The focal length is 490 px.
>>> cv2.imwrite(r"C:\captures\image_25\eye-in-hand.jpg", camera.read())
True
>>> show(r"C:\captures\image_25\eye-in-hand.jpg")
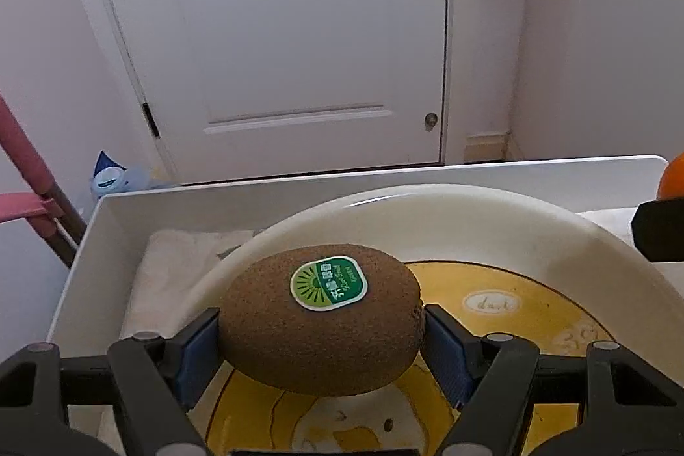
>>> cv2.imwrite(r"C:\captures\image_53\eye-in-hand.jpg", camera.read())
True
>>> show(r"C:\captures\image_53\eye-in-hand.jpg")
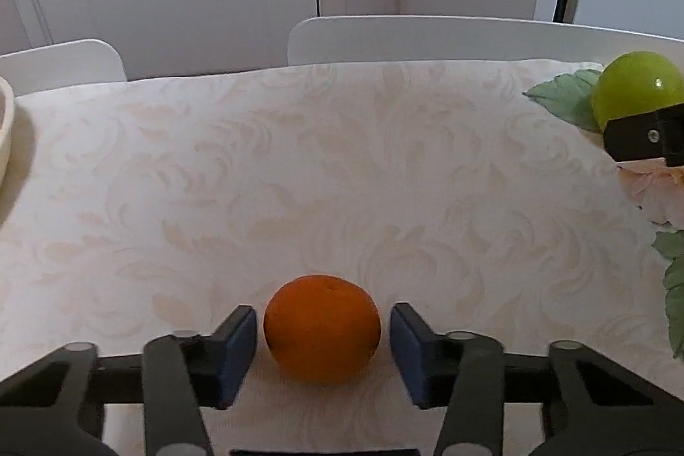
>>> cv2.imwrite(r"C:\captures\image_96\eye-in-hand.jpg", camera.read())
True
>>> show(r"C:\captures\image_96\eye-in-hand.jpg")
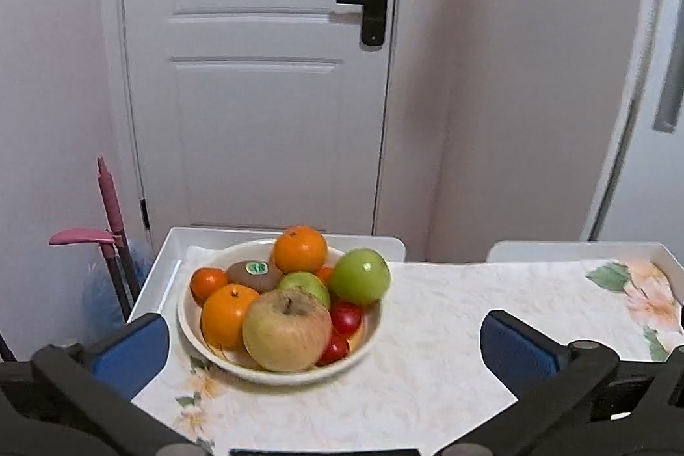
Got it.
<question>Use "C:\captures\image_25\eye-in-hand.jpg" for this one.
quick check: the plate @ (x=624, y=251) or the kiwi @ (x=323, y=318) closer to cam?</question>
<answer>I'd say the kiwi.</answer>
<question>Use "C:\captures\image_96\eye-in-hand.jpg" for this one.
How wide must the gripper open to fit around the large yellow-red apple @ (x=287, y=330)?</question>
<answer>I'd say 7.1 cm.</answer>
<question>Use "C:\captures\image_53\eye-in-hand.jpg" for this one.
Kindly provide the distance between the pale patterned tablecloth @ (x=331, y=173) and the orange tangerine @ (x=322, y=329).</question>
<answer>~10.3 cm</answer>
